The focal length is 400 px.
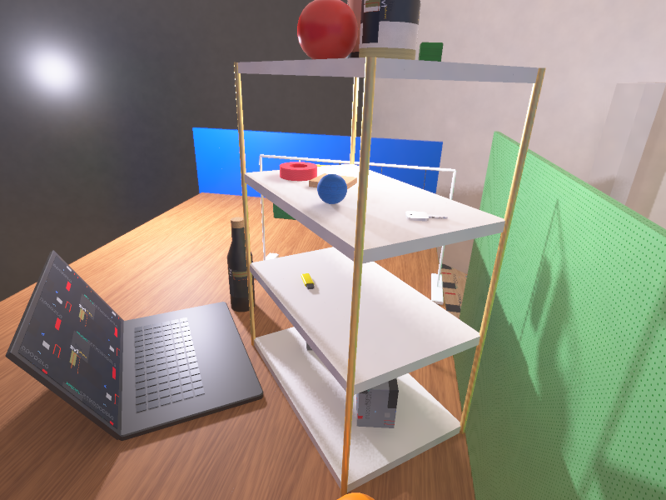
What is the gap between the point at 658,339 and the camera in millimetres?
525

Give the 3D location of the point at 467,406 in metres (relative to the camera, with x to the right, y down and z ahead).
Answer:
(0.215, 0.250, 0.635)

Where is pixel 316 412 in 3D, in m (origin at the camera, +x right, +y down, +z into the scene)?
(-0.027, 0.276, 0.671)

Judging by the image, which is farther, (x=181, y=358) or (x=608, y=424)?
(x=181, y=358)

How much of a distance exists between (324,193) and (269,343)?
0.429m

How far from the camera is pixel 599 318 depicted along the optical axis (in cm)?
67.4

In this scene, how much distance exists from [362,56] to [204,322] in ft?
2.234

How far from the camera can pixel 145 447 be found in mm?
616

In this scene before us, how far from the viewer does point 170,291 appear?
105.7 cm

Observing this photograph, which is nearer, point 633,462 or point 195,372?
point 633,462

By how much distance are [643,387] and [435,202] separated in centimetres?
38.0

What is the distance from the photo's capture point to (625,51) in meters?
2.102

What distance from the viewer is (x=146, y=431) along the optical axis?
0.636 m

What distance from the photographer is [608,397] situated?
2.047 feet

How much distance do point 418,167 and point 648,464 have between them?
70.5 centimetres

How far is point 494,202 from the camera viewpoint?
1.483 meters
